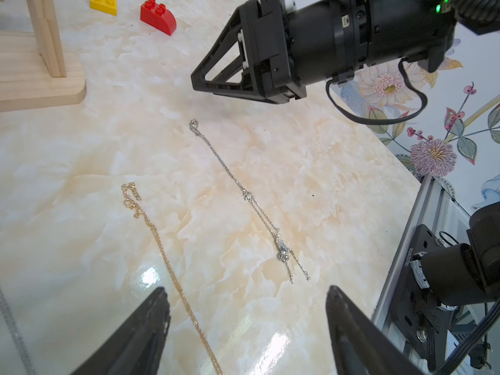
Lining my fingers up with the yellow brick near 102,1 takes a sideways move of 20.4 centimetres to the left.
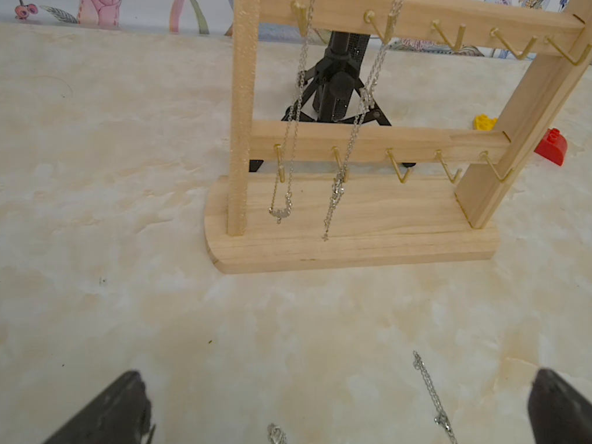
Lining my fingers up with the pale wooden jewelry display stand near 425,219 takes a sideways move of 7.3 centimetres to the right.
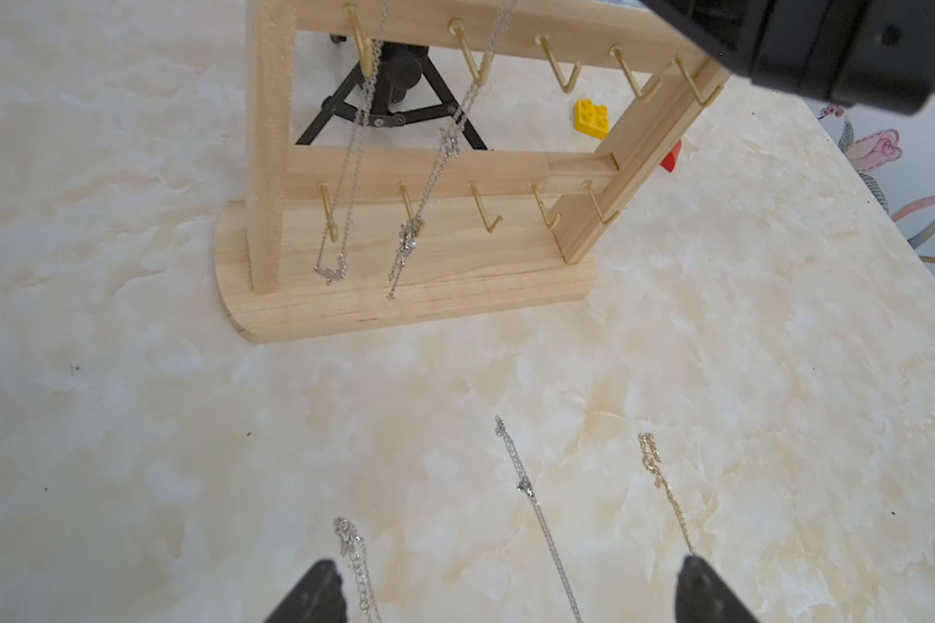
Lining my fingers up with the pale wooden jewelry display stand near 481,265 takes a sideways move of 2.1 centimetres to the left.
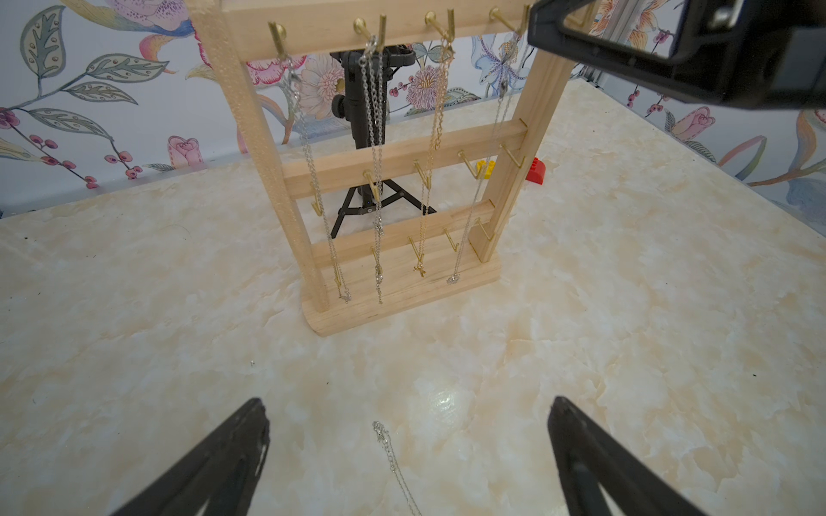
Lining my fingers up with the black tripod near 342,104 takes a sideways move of 6.8 centimetres to the left.
